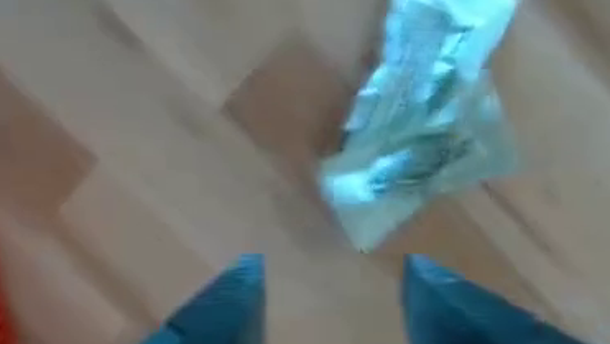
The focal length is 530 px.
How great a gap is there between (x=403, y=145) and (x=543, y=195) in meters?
0.05

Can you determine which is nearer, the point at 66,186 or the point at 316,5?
the point at 316,5

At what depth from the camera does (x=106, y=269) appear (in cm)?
20.0

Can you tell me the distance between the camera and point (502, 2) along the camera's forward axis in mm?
157

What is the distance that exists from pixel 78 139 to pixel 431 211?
4.91 inches

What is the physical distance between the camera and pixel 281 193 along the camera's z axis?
0.600 ft

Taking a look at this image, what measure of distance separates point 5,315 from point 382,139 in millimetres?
163

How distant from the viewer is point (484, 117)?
167 millimetres

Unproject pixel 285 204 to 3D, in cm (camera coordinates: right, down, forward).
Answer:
(-0.7, 1.1, 18.4)

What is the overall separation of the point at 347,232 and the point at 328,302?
0.091 feet

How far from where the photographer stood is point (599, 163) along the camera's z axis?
16.7 centimetres

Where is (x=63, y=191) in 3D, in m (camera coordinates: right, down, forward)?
(-0.089, 0.007, 0.194)

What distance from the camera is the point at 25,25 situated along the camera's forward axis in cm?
17.8

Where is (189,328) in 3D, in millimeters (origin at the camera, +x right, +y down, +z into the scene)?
(-16, 21, 72)

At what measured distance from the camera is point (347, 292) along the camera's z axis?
19.0 cm

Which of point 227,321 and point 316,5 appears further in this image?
point 316,5

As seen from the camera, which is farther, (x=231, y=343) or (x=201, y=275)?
(x=201, y=275)

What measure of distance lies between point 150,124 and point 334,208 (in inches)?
2.71

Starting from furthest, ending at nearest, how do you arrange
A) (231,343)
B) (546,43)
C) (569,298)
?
(569,298)
(546,43)
(231,343)

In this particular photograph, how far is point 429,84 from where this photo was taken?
16.4cm

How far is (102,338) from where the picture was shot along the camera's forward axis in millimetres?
210

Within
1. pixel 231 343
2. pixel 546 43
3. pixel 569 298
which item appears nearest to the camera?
pixel 231 343
